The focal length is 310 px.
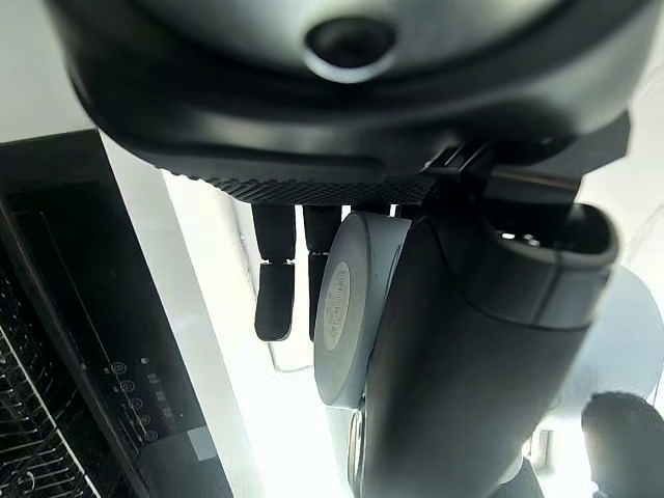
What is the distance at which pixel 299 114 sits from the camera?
0.159 feet

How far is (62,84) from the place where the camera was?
0.269 meters

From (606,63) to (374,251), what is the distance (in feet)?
0.196

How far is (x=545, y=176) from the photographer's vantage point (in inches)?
2.01

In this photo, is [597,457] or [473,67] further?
[597,457]

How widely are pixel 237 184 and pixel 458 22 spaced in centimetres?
5.5

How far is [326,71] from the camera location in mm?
44

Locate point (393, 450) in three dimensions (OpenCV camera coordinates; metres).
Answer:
(0.010, 0.042, 0.070)

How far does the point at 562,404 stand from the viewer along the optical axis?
9.9 centimetres

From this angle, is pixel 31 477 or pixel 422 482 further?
pixel 31 477

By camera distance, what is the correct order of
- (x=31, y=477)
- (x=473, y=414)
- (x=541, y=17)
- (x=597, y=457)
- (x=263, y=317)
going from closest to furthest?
(x=541, y=17)
(x=473, y=414)
(x=597, y=457)
(x=263, y=317)
(x=31, y=477)

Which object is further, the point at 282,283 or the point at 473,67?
the point at 282,283

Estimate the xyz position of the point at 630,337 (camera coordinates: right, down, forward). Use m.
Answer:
(0.088, 0.023, 0.098)

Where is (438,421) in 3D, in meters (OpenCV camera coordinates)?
(0.018, 0.032, 0.063)

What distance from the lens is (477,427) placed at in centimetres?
6.2

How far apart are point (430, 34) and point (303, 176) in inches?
1.28

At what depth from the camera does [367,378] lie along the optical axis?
84 millimetres

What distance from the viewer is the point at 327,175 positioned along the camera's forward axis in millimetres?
62

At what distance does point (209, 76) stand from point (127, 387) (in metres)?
0.434

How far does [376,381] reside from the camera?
75mm

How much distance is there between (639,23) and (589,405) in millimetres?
104

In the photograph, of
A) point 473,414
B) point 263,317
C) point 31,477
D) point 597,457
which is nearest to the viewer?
point 473,414

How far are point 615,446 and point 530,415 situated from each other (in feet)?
0.189
